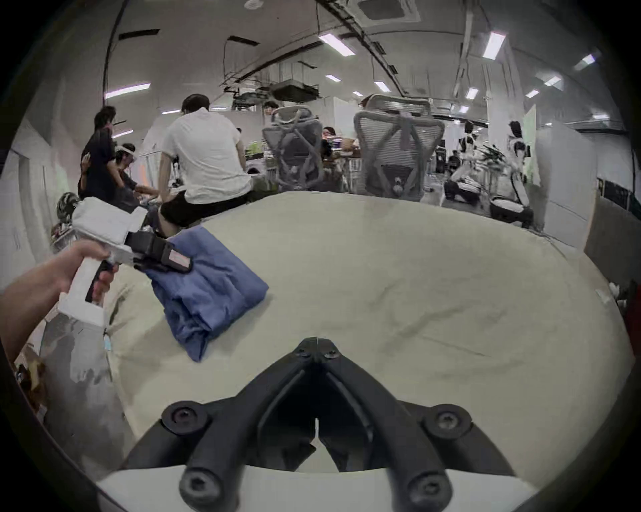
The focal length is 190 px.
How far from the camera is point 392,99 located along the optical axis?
68.3 cm

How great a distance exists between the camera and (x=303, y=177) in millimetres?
1526

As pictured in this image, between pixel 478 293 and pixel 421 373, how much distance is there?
0.733 ft

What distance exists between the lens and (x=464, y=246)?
445mm

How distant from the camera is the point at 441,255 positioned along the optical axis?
0.41m

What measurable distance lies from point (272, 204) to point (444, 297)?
880 mm

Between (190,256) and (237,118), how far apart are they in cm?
787.9

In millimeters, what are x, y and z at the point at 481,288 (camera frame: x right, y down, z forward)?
(327, 65, 291)

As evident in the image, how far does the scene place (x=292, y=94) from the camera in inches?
195.67

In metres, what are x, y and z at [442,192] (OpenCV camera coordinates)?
(2.572, -1.346, 3.344)

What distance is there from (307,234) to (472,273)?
454mm

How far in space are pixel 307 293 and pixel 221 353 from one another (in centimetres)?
17.4

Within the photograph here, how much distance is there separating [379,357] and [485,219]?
0.88 meters

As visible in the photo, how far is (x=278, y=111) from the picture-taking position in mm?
1194

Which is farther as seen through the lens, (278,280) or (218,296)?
(278,280)

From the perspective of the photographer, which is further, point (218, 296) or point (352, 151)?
point (352, 151)

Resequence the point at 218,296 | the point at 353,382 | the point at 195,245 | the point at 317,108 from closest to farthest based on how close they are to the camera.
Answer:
the point at 353,382 → the point at 218,296 → the point at 195,245 → the point at 317,108

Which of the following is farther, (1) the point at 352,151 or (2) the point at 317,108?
(2) the point at 317,108

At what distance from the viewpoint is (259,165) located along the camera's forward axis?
7.714ft

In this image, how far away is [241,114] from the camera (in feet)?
18.03

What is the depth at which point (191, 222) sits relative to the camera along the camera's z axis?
1008 mm

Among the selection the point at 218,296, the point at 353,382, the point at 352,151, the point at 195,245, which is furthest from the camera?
the point at 352,151

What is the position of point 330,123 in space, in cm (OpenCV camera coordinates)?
(34.9, -470.7, 566.1)
